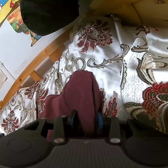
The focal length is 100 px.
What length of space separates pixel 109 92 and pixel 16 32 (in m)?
0.74

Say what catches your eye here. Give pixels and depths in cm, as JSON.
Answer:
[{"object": "bedspread", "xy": [105, 72], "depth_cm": 19.8}, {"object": "dark garment", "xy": [50, 15], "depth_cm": 25.1}, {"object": "maroon cloth", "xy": [80, 92], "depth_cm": 14.6}]

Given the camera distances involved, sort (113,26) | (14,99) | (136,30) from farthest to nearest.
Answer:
(14,99), (113,26), (136,30)

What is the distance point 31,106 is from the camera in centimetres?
40.7

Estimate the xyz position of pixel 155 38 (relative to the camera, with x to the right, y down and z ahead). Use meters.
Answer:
(0.132, -0.090, 0.128)

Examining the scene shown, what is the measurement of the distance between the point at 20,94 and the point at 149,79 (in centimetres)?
71.9

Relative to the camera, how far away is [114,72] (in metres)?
0.18

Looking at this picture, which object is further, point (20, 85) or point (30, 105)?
point (20, 85)

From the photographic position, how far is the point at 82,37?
0.33m

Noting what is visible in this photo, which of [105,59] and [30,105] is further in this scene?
[30,105]

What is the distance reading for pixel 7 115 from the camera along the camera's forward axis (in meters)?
0.48

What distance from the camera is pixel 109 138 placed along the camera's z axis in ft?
0.19

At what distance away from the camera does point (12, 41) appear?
1.672 ft

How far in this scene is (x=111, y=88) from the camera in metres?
0.14

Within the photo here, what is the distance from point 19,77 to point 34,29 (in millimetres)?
409

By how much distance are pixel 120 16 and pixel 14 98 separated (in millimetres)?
780

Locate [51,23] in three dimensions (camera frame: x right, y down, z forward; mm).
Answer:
(-119, -220, 288)

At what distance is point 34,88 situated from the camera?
563 mm
